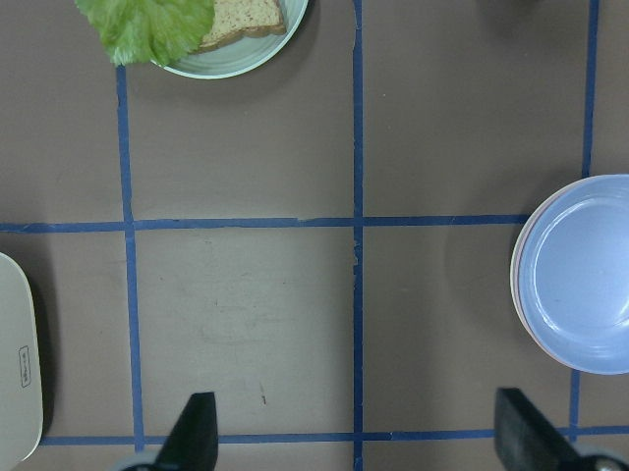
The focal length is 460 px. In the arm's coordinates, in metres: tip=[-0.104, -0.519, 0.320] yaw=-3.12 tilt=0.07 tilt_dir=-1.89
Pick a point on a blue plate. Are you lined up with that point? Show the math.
Blue plate: pixel (573, 267)
Spot straight below the gripper: (324, 275)
Error right in the image ≈ 0.263 m
Error up in the image ≈ 0.004 m
Image right, in the arm's axes = (cos(yaw), sin(yaw)) = (cos(-3.12), sin(-3.12)) = (-1.000, -0.022)
Image up, in the arm's axes = (-sin(yaw), cos(yaw)) = (0.022, -1.000)
Move = error right × image right + error up × image up = 0.263 × (-1.000, -0.022) + 0.004 × (0.022, -1.000) = (-0.263, -0.010) m
New position = tip + move = (-0.104, -0.519) + (-0.263, -0.010) = (-0.367, -0.529) m
Distance to move = √((-0.263)² + (-0.010)²) = 0.263 m
Lined up (within 0.02 m)? 0.263 ≥ 0.02, so no
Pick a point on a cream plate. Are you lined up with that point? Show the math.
Cream plate: pixel (234, 59)
Spot straight below the gripper: (324, 275)
Error right in the image ≈ -0.087 m
Error up in the image ≈ 0.224 m
Image right, in the arm's axes = (cos(yaw), sin(yaw)) = (cos(-3.12), sin(-3.12)) = (-1.000, -0.022)
Image up, in the arm's axes = (-sin(yaw), cos(yaw)) = (0.022, -1.000)
Move = error right × image right + error up × image up = -0.087 × (-1.000, -0.022) + 0.224 × (0.022, -1.000) = (0.092, -0.222) m
New position = tip + move = (-0.104, -0.519) + (0.092, -0.222) = (-0.012, -0.741) m
Distance to move = √(0.092² + (-0.222)²) = 0.240 m
Lined up (within 0.02 m)? 0.240 ≥ 0.02, so no
